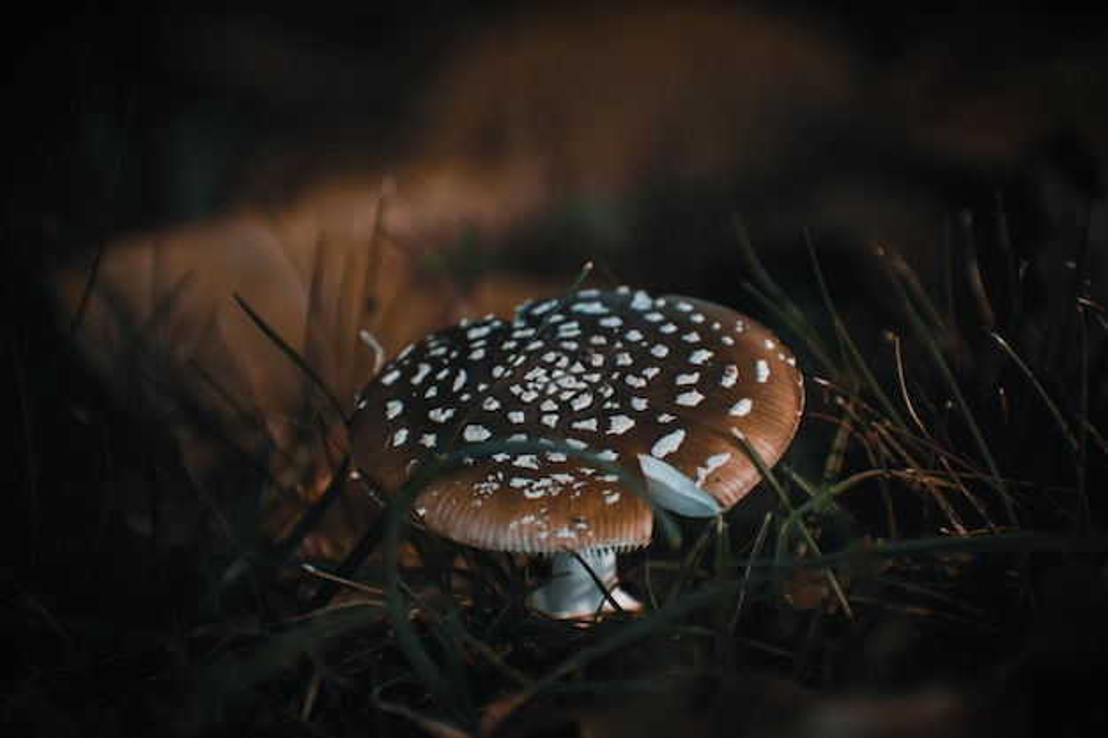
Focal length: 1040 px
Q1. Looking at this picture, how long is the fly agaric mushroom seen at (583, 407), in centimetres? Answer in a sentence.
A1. The longest visible dimension of the fly agaric mushroom seen at (583, 407) is 8.9 centimetres.

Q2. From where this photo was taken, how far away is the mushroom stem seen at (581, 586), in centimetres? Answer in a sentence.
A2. The distance from the camera to the mushroom stem seen at (581, 586) is 24.2 centimetres.

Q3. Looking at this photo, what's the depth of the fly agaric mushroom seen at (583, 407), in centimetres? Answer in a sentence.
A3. The fly agaric mushroom seen at (583, 407) lies at roughly 20.4 centimetres from the camera.

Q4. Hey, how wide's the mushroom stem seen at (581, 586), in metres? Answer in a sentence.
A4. The width across the mushroom stem seen at (581, 586) works out to 0.014 metres.

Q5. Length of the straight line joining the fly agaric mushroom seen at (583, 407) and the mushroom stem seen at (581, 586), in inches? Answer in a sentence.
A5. Measured in 3D, the distance from the fly agaric mushroom seen at (583, 407) to the mushroom stem seen at (581, 586) is 2.2 inches.

